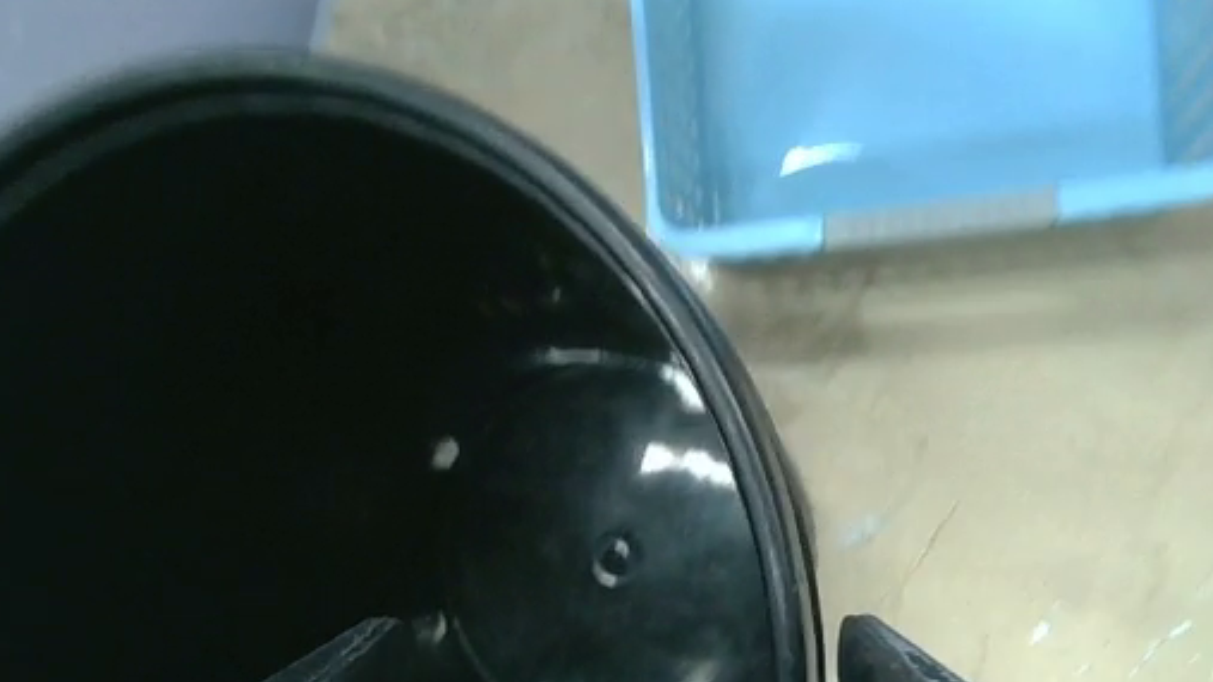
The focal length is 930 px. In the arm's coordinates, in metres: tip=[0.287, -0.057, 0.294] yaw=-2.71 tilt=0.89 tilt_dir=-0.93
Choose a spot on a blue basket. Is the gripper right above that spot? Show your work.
Blue basket: pixel (876, 70)
Spot straight below the gripper: (802, 557)
Offset right in the picture: about 0.036 m
Offset up in the picture: about 0.216 m
Picture right, in the arm's axes = (cos(yaw), sin(yaw)) = (cos(-2.71), sin(-2.71)) = (-0.908, -0.418)
Picture up, in the arm's axes = (-sin(yaw), cos(yaw)) = (0.418, -0.908)
Move = offset right * picture right + offset up * picture up = 0.036 * (-0.908, -0.418) + 0.216 * (0.418, -0.908) = (0.058, -0.211) m
Target = tip + move = (0.287, -0.057) + (0.058, -0.211) = (0.345, -0.268) m
Length of the move = sqrt(0.058^2 + (-0.211)^2) = 0.219 m
Lined up (within 0.02 m)? 0.219 >= 0.02, so no
